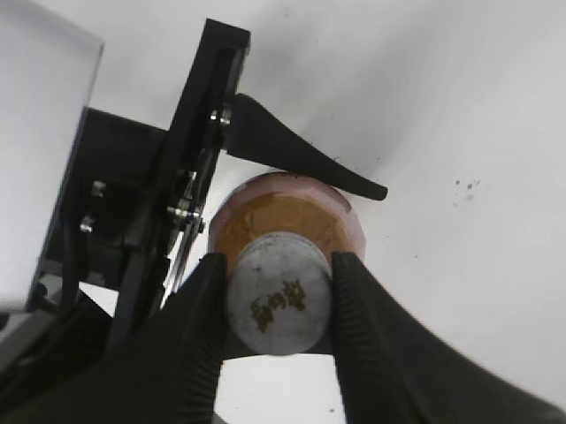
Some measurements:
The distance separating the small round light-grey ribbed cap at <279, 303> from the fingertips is 12 millimetres.
